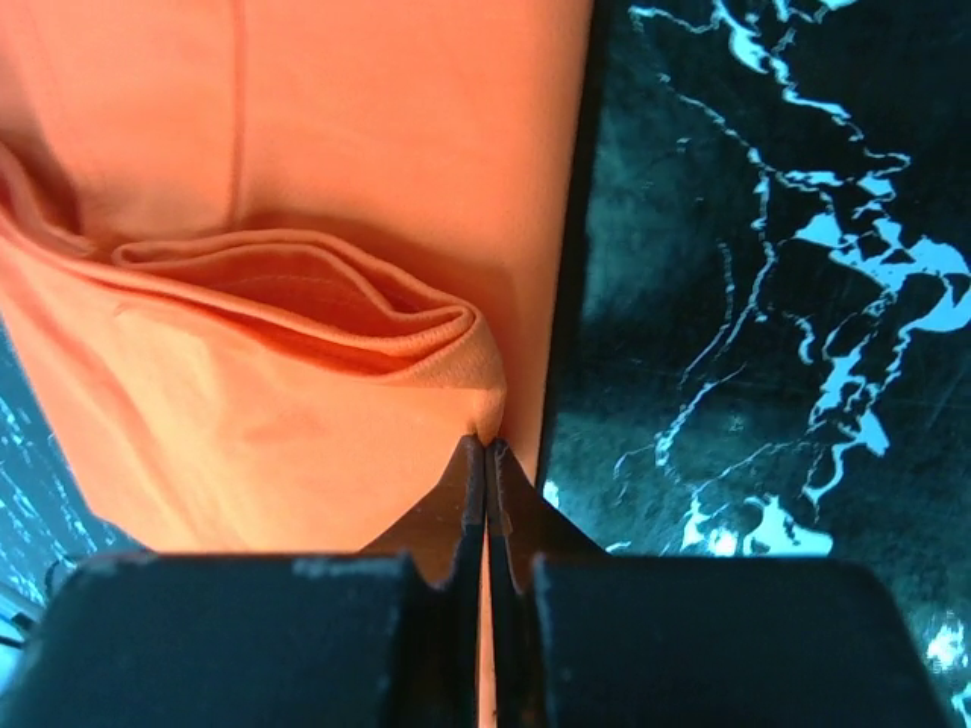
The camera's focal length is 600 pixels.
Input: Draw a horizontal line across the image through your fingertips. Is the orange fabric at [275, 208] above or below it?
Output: above
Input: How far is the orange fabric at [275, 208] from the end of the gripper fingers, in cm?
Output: 8.2cm
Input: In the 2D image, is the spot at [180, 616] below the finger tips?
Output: yes
